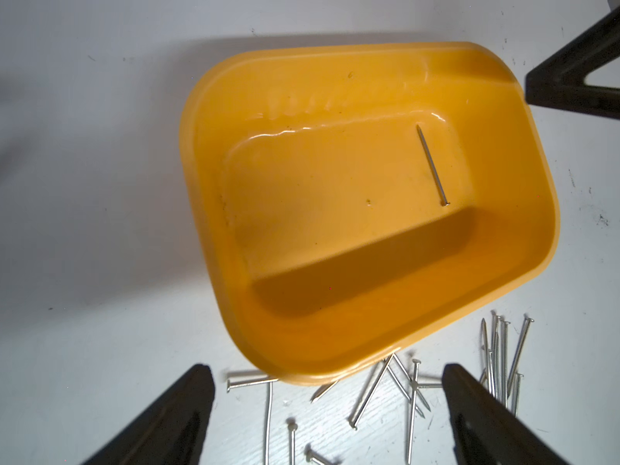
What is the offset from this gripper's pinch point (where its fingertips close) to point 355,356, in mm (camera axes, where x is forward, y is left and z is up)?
(38, -16, -11)

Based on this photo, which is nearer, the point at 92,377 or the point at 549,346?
the point at 92,377

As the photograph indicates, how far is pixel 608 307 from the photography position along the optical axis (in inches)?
10.99

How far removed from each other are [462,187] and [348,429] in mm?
217

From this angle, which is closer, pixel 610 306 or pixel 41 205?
pixel 41 205

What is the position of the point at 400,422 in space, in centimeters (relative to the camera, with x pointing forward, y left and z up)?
(20.2, -7.1, -13.9)

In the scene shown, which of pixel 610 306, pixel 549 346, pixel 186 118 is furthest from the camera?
pixel 610 306

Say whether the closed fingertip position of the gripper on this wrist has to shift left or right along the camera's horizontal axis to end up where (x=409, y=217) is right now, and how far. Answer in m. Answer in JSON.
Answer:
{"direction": "right", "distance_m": 0.079}

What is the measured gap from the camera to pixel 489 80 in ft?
0.622

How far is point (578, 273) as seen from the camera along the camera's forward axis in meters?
0.273

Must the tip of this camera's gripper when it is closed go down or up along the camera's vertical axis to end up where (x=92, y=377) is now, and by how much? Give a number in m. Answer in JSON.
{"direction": "down", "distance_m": 0.029}

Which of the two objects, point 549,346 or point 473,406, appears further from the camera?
point 549,346

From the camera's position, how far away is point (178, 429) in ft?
0.262

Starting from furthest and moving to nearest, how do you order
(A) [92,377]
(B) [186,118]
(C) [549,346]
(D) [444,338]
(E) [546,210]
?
1. (C) [549,346]
2. (D) [444,338]
3. (E) [546,210]
4. (A) [92,377]
5. (B) [186,118]

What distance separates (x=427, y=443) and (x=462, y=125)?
0.843ft

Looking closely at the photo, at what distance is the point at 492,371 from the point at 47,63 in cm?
39.8

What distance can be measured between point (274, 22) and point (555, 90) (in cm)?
20.3

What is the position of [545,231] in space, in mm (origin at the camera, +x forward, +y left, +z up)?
(179, -174, 1)

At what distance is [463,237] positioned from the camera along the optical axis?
231 millimetres

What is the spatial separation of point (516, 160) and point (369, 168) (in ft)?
0.383

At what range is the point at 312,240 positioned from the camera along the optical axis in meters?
0.199

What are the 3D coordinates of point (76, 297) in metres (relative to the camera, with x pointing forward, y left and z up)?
(0.164, 0.135, -0.035)

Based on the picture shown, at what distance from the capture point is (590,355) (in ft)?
0.866

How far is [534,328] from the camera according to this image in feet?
0.814

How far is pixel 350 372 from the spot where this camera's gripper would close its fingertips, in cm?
4.1

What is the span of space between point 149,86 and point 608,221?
1.651ft

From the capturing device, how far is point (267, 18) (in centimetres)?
21.4
